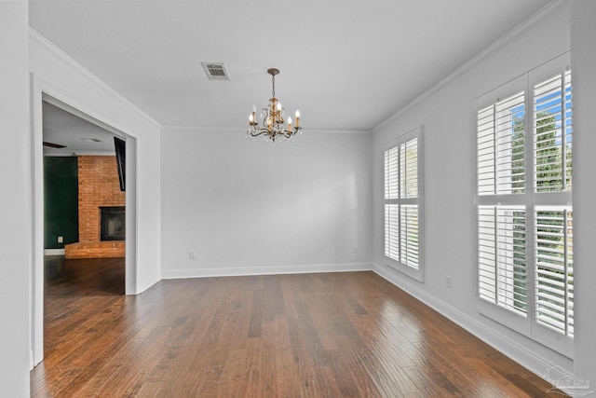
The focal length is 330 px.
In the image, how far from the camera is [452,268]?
3502 millimetres

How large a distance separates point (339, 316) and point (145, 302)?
2.46m

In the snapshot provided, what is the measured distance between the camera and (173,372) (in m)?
2.47

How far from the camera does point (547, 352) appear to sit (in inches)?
92.0

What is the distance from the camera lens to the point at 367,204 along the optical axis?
6.09 metres

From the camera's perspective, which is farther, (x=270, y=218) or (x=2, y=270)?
(x=270, y=218)

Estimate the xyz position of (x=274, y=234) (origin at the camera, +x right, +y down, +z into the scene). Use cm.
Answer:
(-42, 62, 584)

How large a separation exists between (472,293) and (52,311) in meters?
4.57

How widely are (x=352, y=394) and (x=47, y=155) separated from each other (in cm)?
855

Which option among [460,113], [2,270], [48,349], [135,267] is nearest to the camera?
[2,270]

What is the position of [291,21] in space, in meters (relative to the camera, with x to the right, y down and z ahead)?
(-0.05, -1.33, 2.49)

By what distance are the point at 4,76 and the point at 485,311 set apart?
3.45 m

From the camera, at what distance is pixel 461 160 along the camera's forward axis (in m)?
3.33

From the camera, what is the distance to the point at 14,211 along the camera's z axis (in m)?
0.34

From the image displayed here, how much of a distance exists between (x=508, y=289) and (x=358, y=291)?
2.22 m

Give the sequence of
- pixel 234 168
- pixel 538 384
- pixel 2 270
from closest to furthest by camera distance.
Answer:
pixel 2 270 → pixel 538 384 → pixel 234 168

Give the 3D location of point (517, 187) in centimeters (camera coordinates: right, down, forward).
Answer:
(172, -9, 259)

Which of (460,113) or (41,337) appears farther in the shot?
(460,113)

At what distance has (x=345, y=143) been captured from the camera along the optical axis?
19.9 feet

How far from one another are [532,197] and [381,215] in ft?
10.5

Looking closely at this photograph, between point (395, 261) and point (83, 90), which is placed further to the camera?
point (395, 261)

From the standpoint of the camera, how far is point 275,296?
439cm

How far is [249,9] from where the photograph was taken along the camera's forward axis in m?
2.33
